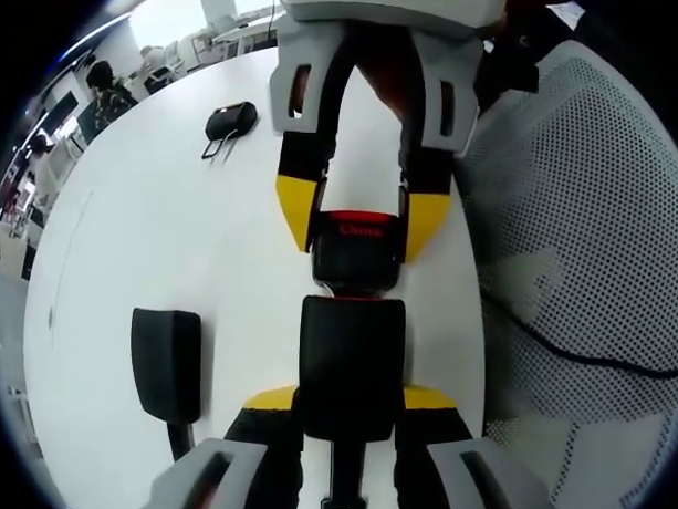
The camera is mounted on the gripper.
The spot at pixel column 246, row 370 — depth? (Unit: cm) A rough figure will do. -> 12 cm
I'm wondering how far the spot at pixel column 292, row 288 is from the spot at pixel column 246, row 370. (Unit: cm) A rough figure will do. -> 6 cm
How much distance lies between the spot at pixel column 316, row 311 and the spot at pixel column 445, row 102, point to point? (Unit: cm) A rough figure will do. -> 12 cm
Depth to the spot at pixel column 195, row 141, please. (Unit: cm) A rough figure will do. -> 23 cm
